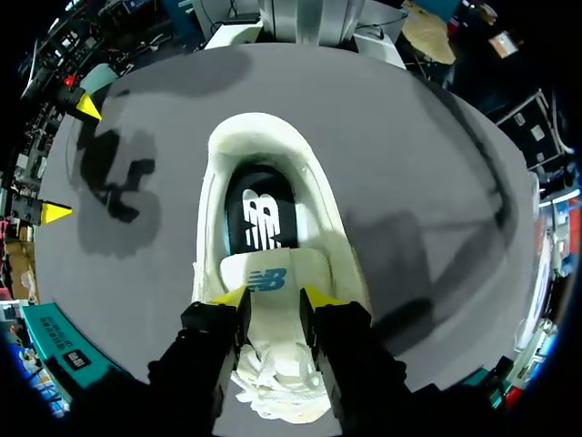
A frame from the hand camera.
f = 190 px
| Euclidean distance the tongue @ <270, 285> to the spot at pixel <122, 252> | 0.23 m |
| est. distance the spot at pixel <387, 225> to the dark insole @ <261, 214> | 0.14 m |
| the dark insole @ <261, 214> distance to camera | 0.13 m |
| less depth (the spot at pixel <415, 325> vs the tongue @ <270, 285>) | the tongue @ <270, 285> |
